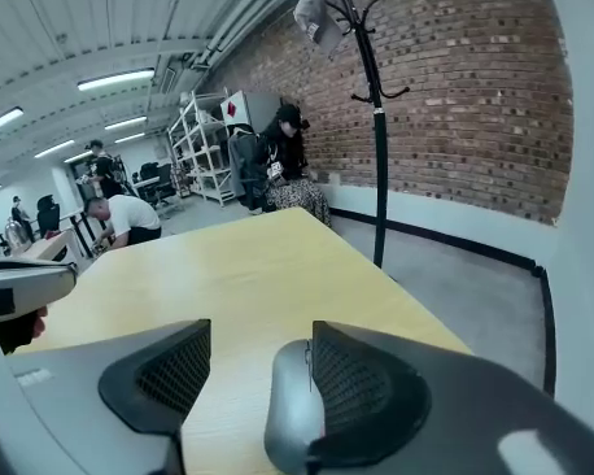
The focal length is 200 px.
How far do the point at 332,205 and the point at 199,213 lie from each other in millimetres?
2250

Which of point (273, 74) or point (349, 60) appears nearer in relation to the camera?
point (349, 60)

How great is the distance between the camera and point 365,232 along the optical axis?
1.894m

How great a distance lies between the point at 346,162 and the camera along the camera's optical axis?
1.949 m

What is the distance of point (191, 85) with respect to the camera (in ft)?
10.716

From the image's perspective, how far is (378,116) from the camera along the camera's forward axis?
0.756 metres

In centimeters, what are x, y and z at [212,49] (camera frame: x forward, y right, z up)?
(194.2, -109.7, 270.7)

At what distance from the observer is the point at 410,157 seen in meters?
1.491

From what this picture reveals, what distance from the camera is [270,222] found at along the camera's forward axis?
0.468 m

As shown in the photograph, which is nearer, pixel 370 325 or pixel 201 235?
pixel 370 325

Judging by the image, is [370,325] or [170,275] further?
[170,275]

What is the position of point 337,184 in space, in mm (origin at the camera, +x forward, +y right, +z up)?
(2148, 462, 577)

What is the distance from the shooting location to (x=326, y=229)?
39.7 centimetres

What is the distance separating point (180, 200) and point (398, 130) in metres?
4.862

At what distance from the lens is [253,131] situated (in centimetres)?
170.8

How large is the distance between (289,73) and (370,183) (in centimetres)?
152.9

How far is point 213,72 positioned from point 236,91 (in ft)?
3.142

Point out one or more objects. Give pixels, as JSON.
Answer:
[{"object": "grey mouse", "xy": [291, 408]}]
